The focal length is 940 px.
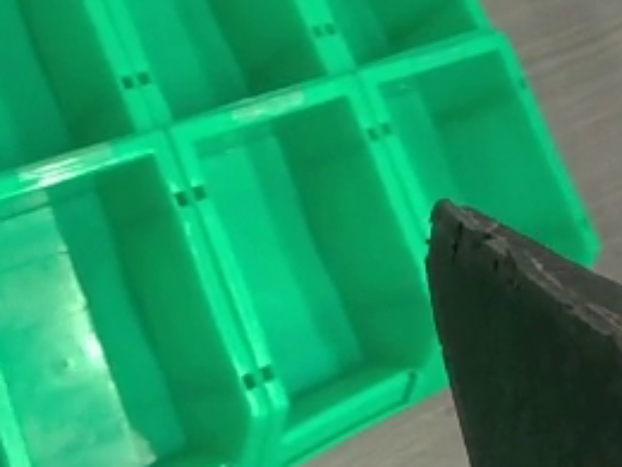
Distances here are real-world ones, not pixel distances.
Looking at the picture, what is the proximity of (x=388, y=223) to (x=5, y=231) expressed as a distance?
0.659ft

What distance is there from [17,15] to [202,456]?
25.6 cm

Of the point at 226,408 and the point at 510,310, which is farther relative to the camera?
the point at 226,408

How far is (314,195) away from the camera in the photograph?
556 mm

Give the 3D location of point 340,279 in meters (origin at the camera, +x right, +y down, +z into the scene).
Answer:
(0.016, 0.025, 0.560)

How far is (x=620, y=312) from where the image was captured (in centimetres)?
10.5

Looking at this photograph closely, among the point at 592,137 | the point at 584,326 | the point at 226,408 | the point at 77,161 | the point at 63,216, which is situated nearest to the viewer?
the point at 584,326

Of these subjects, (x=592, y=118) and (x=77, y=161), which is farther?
(x=592, y=118)

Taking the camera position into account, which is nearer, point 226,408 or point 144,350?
point 226,408

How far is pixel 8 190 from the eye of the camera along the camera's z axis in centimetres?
39.7

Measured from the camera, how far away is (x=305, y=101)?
19.23 inches

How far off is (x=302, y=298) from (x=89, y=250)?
0.130 m

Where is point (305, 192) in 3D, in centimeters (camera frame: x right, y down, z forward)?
(-0.4, -2.5, 56.1)

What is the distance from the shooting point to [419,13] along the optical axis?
0.616 m

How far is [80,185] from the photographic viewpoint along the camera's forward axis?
0.453m

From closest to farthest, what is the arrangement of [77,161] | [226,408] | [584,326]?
[584,326] < [77,161] < [226,408]

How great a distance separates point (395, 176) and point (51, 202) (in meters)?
0.181

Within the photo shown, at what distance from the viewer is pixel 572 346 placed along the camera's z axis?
0.105 meters

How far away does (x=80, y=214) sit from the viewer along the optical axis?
493mm

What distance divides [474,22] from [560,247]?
14.3 centimetres

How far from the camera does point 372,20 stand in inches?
25.10

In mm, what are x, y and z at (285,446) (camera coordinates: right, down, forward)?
(-14, 104, 486)

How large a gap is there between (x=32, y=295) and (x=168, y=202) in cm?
9.2
